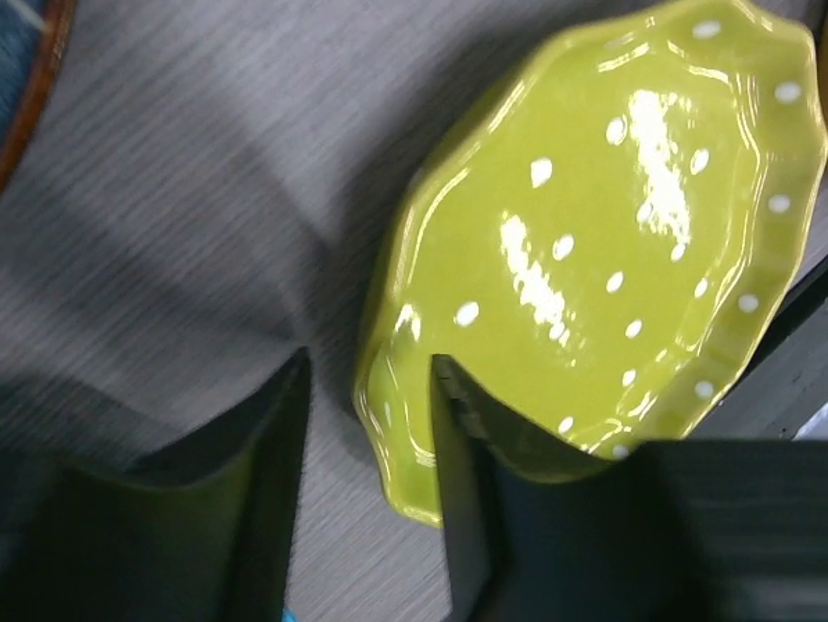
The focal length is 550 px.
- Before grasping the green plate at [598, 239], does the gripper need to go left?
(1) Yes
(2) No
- (2) No
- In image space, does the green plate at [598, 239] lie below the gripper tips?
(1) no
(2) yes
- (1) no
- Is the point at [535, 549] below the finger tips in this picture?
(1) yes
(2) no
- (1) yes
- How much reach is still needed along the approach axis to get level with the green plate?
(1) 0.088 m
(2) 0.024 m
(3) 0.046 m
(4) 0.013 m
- (3) 0.046 m
